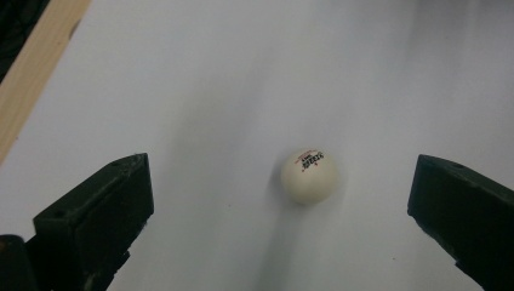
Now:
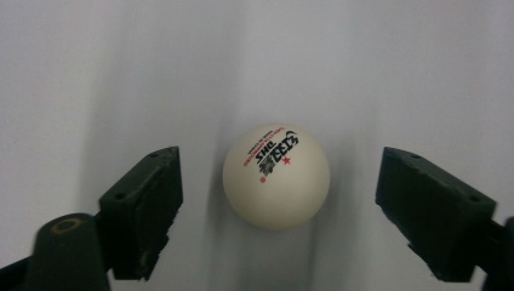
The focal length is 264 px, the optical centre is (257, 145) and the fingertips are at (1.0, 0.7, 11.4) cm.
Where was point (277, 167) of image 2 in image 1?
[311, 166]
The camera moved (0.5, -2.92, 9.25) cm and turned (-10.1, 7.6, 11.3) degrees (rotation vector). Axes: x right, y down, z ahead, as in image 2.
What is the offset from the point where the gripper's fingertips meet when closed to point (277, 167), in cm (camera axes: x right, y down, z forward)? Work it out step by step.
Match in image 1: (311, 166)
Lens distortion: small
Corrected for the turn = (311, 166) rotated by (10.1, -7.6, -11.3) degrees = (274, 112)
Disparity in y = 112 - 167 = -55 px
Pixels from centre = 112 - 145 = -33 px
Depth = (focal length * move down - pixels from centre * move ahead) / disparity = (264 * (-2.92) - (-33) * 9.25) / (-55) = (-770.88 - (-305.25)) / (-55) = -465.63 / (-55) = 8.5 cm
Right of the camera = (x - centre x) * depth / focal length = (277 - 257) * 8.5 / 264 = 0.6 cm
Down from the camera = (y - centre y) * depth / focal length = (167 - 145) * 8.5 / 264 = 0.7 cm
Offset = (right, down, depth) - fingertips = (0.6, 0.7, 8.5) - (1.0, 0.7, 11.4) = (-0.4, 0.0, -2.9) cm
Between the fingers? maybe
